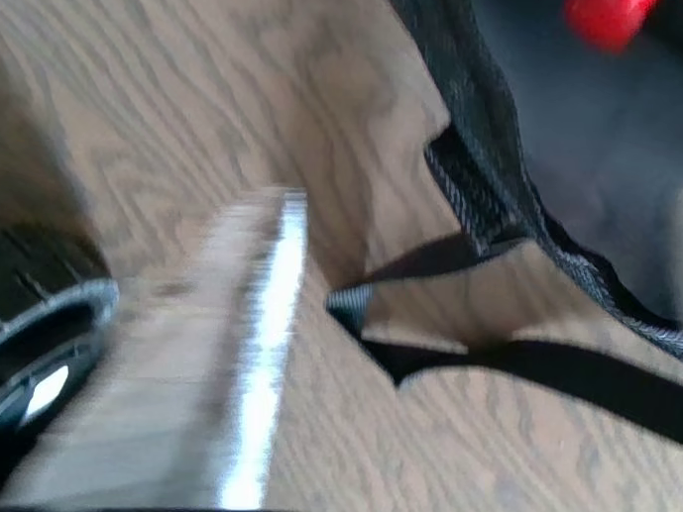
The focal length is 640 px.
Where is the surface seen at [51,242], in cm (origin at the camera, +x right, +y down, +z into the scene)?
(-15.4, -0.7, 36.6)

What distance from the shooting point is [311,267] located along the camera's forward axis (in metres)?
0.333

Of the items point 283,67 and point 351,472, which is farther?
point 351,472

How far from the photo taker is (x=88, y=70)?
356 millimetres

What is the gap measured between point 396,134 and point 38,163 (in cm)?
23.6

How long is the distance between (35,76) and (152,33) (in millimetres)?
93

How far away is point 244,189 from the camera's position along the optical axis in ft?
1.098

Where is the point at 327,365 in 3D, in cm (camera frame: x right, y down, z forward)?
(-0.6, 6.0, 35.3)

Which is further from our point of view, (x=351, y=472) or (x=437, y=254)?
(x=351, y=472)

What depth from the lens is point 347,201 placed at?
12.09 inches

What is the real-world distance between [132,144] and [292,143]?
0.339ft

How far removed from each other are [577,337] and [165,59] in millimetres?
240

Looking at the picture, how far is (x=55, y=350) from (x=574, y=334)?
0.260 meters

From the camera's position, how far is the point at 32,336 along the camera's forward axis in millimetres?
339

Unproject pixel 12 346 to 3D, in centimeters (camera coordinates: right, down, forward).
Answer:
(-15.7, 4.3, 33.1)

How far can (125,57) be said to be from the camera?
0.341 meters

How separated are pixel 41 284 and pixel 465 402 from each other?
0.711ft

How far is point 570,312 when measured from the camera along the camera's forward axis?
27.2cm

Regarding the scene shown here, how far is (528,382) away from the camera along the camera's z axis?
0.943 ft

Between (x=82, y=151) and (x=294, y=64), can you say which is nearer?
(x=294, y=64)

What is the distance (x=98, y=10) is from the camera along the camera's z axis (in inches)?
13.29
